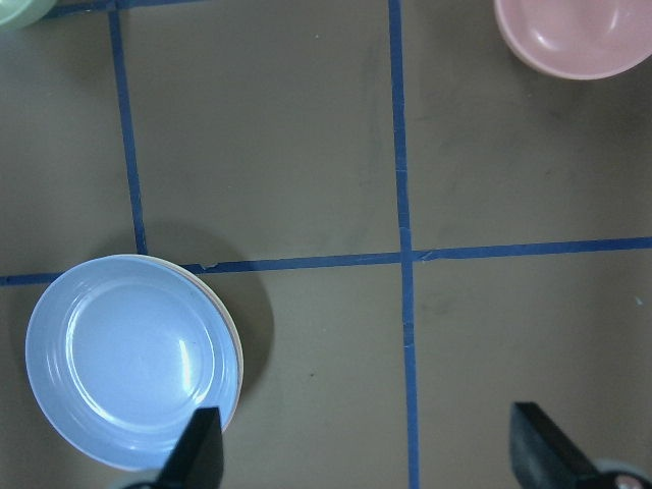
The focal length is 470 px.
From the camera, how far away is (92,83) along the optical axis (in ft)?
1.408

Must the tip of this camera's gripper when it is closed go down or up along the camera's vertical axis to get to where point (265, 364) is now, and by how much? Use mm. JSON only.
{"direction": "down", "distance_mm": 58}

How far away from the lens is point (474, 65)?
0.404 m

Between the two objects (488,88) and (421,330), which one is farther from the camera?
(421,330)

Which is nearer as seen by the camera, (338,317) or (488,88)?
(488,88)

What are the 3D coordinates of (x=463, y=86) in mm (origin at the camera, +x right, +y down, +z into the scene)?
(116, -136, 408)

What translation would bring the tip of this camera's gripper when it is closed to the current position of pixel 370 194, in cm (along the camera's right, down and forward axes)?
(2.6, -10.3, 26.7)

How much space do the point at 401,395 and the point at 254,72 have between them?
12.85 inches

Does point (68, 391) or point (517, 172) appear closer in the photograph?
point (517, 172)

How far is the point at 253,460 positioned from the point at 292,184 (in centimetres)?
27.7

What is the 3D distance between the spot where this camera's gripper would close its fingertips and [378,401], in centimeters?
31.0

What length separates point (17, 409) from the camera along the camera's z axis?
19.06 inches

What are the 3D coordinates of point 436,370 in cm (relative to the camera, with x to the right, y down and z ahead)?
(10.1, 11.8, 44.4)

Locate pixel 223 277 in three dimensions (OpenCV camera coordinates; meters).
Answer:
(-0.099, 0.031, 0.448)

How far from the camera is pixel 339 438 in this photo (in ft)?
1.518

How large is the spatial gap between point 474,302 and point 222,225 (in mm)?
242

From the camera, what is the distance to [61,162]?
1.451 feet

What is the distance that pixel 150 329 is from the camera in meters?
0.454

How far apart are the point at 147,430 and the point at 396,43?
43.1 cm

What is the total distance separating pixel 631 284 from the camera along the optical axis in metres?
0.421

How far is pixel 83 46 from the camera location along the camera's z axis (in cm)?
42.5

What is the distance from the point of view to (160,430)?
1.522 feet

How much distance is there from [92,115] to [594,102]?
44.4 centimetres

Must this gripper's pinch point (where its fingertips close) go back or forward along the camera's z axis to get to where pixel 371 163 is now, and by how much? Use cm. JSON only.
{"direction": "forward", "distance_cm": 26.3}

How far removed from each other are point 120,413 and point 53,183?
0.232 meters
